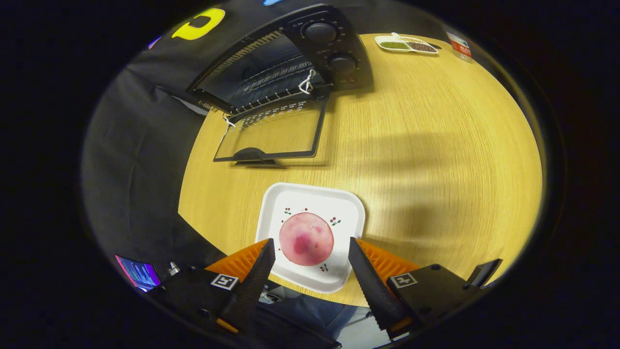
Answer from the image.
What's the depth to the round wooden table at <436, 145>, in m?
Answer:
It's roughly 0.156 m from the lens.
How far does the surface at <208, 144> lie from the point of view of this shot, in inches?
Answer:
I'd estimate 17.5 in.
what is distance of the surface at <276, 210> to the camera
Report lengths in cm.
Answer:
I'd estimate 24.2 cm.
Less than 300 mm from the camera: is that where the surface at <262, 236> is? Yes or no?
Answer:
Yes
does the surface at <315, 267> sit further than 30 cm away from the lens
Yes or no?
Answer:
No
